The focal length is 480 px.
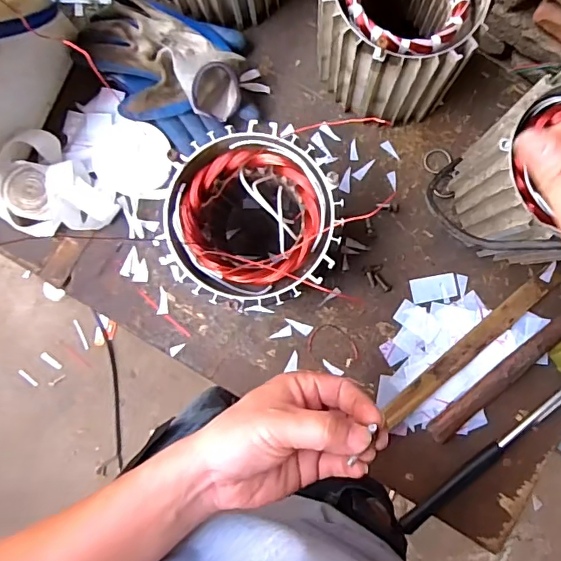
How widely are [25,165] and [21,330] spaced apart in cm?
89.7

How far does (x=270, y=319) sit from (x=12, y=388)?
99.2 centimetres

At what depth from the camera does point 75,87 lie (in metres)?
0.508

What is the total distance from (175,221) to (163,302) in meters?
0.157

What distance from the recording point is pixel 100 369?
49.67 inches

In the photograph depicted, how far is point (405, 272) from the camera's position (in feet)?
1.652

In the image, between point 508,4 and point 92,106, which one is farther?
point 508,4

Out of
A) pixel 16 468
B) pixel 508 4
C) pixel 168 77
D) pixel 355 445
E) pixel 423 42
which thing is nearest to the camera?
pixel 355 445

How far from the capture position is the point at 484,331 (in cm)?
49.1

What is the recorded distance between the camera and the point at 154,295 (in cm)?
50.8

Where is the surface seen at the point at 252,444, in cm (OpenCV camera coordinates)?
(-1.4, 9.7, 30.3)

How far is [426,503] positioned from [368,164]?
1.154 ft

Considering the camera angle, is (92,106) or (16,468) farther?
(16,468)

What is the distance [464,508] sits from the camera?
48.2 cm

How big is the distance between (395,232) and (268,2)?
10.68 inches

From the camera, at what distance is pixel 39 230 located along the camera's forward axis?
0.509m

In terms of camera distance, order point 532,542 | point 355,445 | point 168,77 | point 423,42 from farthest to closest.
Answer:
1. point 532,542
2. point 168,77
3. point 423,42
4. point 355,445

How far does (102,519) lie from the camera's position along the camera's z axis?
312 millimetres

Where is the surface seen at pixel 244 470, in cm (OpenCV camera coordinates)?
(-1.9, 11.4, 30.8)

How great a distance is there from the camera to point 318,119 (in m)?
0.507

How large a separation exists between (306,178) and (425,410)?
11.01 inches

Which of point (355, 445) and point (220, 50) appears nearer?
point (355, 445)

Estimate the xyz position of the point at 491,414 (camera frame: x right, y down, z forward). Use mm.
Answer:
(227, 142, 499)
